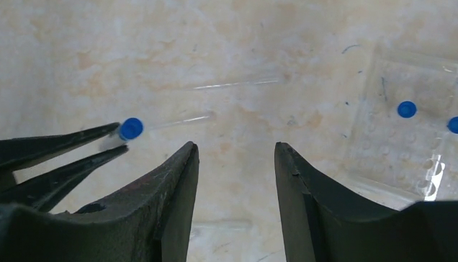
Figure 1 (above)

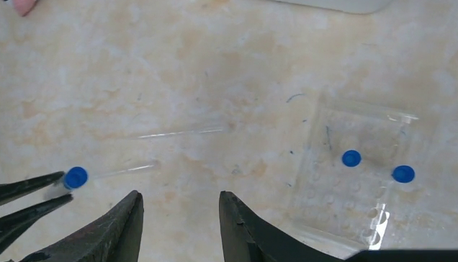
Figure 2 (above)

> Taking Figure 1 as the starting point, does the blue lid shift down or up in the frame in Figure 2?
down
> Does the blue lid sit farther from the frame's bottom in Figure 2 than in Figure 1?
no
